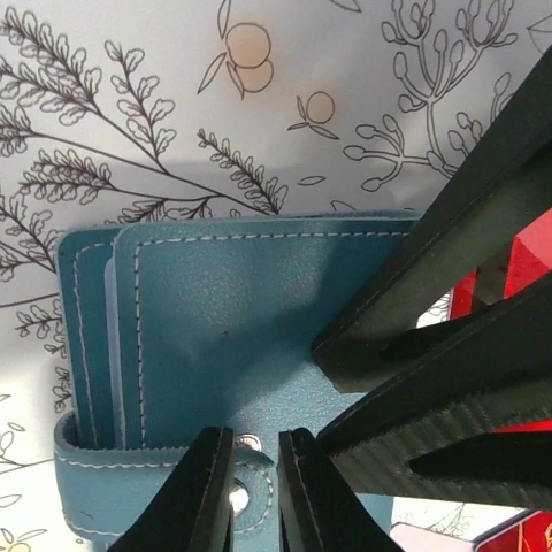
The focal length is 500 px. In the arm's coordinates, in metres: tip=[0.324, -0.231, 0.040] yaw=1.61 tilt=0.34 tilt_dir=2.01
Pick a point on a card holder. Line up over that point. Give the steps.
Card holder: at (220, 322)
Spot straight below the gripper: (239, 416)
Offset right in the picture ≈ -0.003 m
Offset up in the picture ≈ 0.022 m
Picture right, in the arm's axes = (cos(yaw), sin(yaw)) = (cos(1.61), sin(1.61)) = (-0.039, 0.999)
Picture up, in the arm's axes = (-sin(yaw), cos(yaw)) = (-0.999, -0.039)
Move = offset right · picture right + offset up · picture up = -0.003 · (-0.039, 0.999) + 0.022 · (-0.999, -0.039) = (-0.022, -0.004) m
New position = tip + move = (0.324, -0.231) + (-0.022, -0.004) = (0.302, -0.235) m
Length of the move = √((-0.022)² + (-0.004)²) = 0.022 m
Lined up already (within 0.02 m)? 0.022 ≥ 0.02, so no
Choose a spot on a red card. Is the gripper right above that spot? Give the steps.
Red card: at (542, 247)
Spot straight below the gripper: (239, 416)
Offset right in the picture ≈ 0.093 m
Offset up in the picture ≈ 0.025 m
Picture right, in the arm's axes = (cos(yaw), sin(yaw)) = (cos(1.61), sin(1.61)) = (-0.039, 0.999)
Picture up, in the arm's axes = (-sin(yaw), cos(yaw)) = (-0.999, -0.039)
Move = offset right · picture right + offset up · picture up = 0.093 · (-0.039, 0.999) + 0.025 · (-0.999, -0.039) = (-0.029, 0.092) m
New position = tip + move = (0.324, -0.231) + (-0.029, 0.092) = (0.295, -0.139) m
Length of the move = √((-0.029)² + 0.092²) = 0.096 m
Lined up (within 0.02 m)? 0.096 ≥ 0.02, so no
